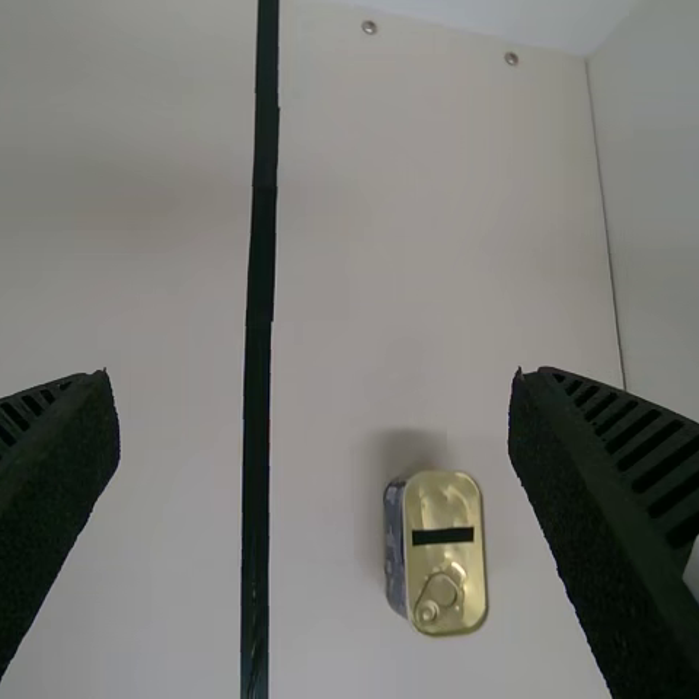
A ruler laid along the tin would read about ten centimetres.
A grasp on the tin requires a jaw opening of about seven centimetres.
The depth at the tin is thirty-seven centimetres.
